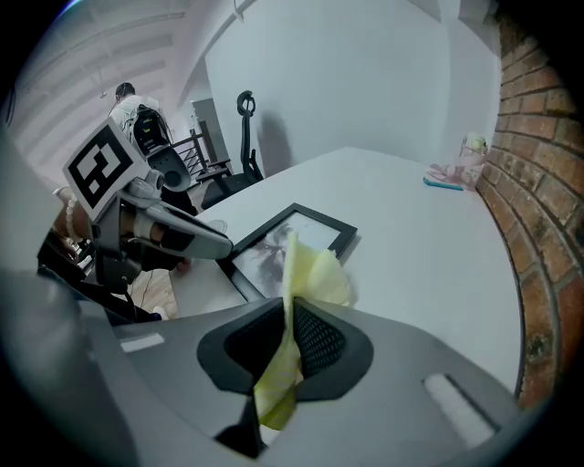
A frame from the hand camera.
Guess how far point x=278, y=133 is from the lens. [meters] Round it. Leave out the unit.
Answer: 1.02
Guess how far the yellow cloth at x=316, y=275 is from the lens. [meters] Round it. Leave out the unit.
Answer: 0.12
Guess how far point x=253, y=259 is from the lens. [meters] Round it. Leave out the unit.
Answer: 0.16
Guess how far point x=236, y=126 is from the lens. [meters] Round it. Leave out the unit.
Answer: 1.34
